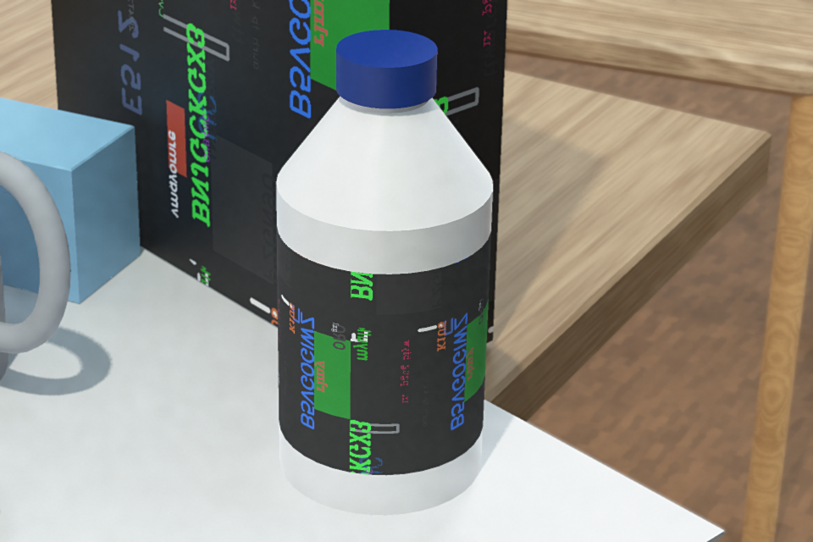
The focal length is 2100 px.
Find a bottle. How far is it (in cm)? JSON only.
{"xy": [383, 290], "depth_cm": 62.4}
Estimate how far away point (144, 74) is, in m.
0.780
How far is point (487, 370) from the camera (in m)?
0.746
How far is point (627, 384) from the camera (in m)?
2.077
